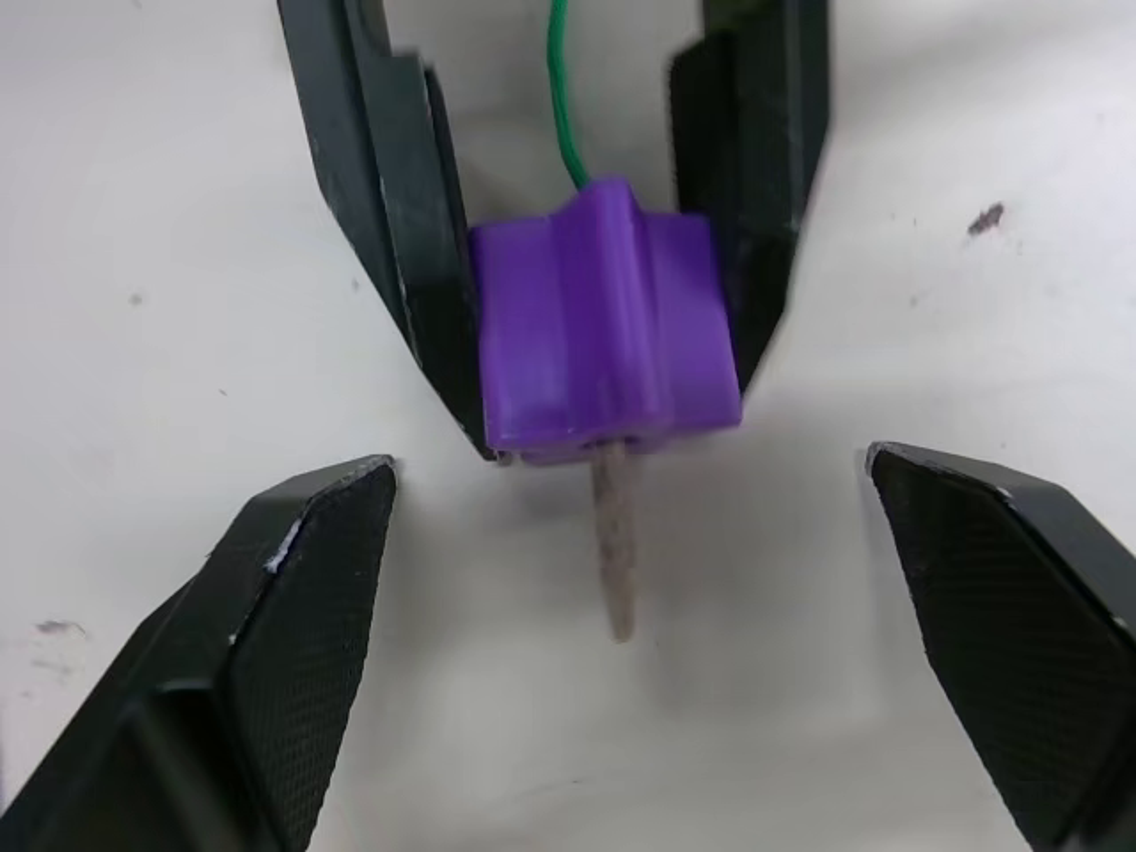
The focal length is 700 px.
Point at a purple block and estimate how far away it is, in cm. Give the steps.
Position in the image: (606, 332)
Endpoints: (480, 339), (721, 296)
Size in pixels = sqrt((721 - 480)^2 + (339 - 296)^2) = 245 px
Real size ≈ 3.0 cm
Distance = focal length * real size / size in pixels = 700 * 3.0 / 245 = 8.6 cm
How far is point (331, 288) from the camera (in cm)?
10.7
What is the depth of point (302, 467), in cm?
10.4
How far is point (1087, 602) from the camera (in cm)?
6.0
